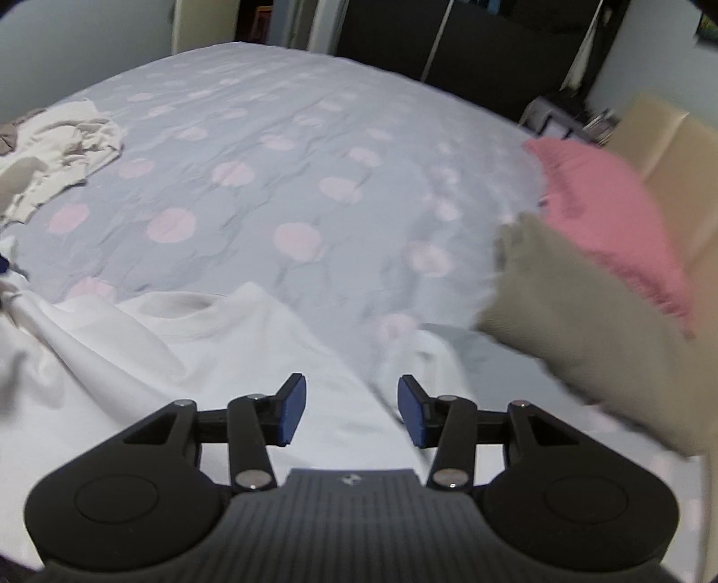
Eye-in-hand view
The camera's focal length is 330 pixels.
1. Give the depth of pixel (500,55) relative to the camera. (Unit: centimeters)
159.1 centimeters
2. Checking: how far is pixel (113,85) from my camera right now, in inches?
27.3 inches
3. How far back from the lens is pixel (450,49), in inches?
66.3 inches
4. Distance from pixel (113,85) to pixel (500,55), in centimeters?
213.1 centimeters
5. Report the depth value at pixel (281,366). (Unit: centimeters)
31.1 centimeters
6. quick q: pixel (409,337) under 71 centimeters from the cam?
yes
